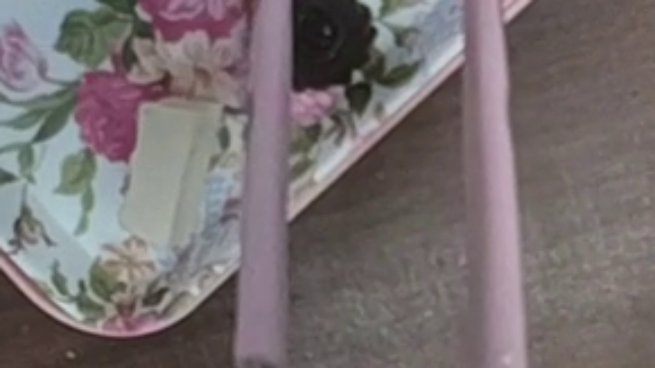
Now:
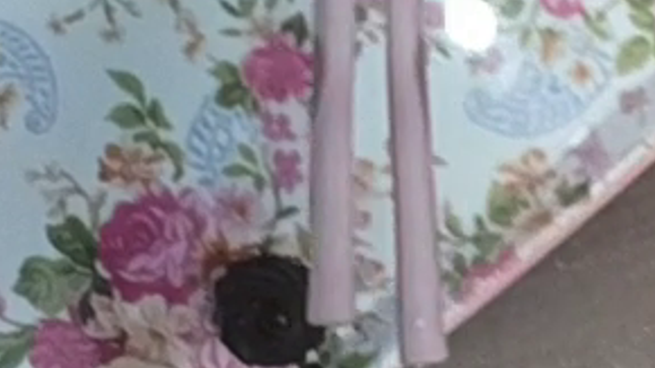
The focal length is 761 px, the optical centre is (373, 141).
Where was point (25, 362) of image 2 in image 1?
[71, 121]
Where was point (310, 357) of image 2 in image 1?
[355, 77]
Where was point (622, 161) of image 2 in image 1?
out of view
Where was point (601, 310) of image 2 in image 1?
[640, 23]
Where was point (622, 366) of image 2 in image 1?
out of view
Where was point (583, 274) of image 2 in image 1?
out of view
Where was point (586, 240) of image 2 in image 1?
out of view
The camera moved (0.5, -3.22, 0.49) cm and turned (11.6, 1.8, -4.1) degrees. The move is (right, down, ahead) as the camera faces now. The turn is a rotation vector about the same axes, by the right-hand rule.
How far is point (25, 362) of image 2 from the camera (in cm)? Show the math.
In image 1: (71, 121)
Lens distortion: too large to triangulate
Estimated depth ≈ 18.4 cm
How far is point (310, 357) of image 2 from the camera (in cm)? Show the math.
In image 1: (355, 77)
Lens distortion: too large to triangulate
Estimated depth ≈ 18.7 cm
